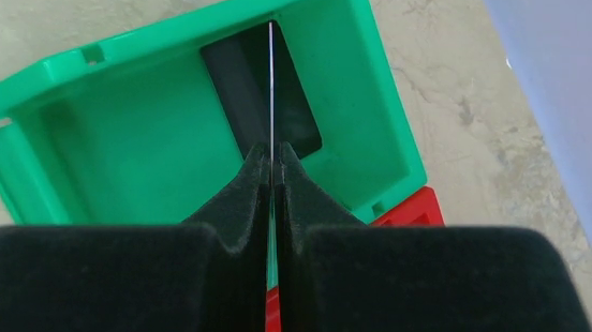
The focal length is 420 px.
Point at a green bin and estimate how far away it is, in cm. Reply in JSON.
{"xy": [139, 127], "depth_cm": 23.0}
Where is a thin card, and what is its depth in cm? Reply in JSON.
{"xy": [271, 73], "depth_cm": 25.5}
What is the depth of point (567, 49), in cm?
32.8
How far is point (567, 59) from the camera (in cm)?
33.3
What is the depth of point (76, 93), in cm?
21.6
